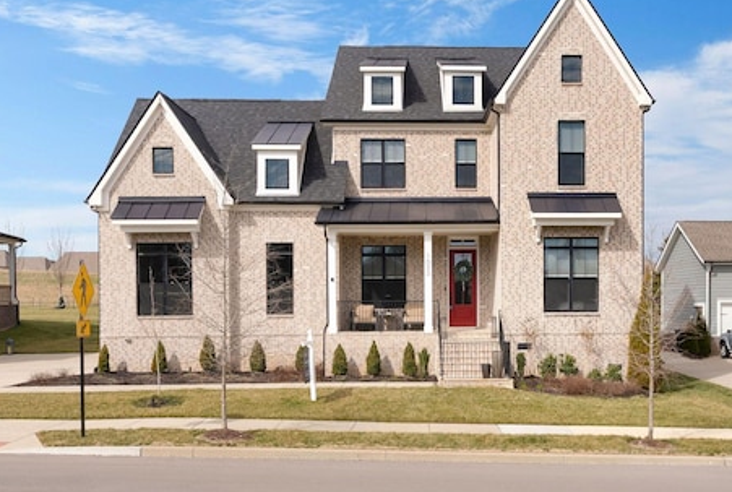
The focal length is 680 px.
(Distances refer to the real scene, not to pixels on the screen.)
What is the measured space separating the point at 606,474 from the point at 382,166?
13.4m

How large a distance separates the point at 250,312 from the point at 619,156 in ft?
39.6

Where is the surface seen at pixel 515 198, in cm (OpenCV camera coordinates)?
(443, -139, 2018)

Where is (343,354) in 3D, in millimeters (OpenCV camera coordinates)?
(-647, 3126, 19626)

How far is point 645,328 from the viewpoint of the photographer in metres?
17.9

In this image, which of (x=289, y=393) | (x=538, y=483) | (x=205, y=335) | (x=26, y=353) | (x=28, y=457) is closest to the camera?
(x=538, y=483)

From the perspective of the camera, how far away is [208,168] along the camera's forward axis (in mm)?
21143

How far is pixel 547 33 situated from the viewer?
2014 centimetres

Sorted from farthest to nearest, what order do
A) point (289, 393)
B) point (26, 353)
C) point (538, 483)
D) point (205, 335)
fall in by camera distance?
point (26, 353)
point (205, 335)
point (289, 393)
point (538, 483)

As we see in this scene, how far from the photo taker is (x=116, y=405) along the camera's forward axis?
52.4 feet

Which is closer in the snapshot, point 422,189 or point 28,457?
point 28,457

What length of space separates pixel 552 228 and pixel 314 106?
394 inches

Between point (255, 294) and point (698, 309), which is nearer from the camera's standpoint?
point (255, 294)

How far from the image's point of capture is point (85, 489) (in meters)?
9.44

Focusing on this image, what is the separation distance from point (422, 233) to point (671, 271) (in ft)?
81.0

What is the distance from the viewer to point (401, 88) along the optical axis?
2228 centimetres

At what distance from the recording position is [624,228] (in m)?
20.1

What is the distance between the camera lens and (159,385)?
17729mm

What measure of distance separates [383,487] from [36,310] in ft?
173

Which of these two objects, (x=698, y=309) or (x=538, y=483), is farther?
(x=698, y=309)

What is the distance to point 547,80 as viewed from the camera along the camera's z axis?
20.2 metres

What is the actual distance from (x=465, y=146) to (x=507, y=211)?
3013mm

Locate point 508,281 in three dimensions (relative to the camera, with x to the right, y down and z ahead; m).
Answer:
(4.20, 1.05, 19.95)
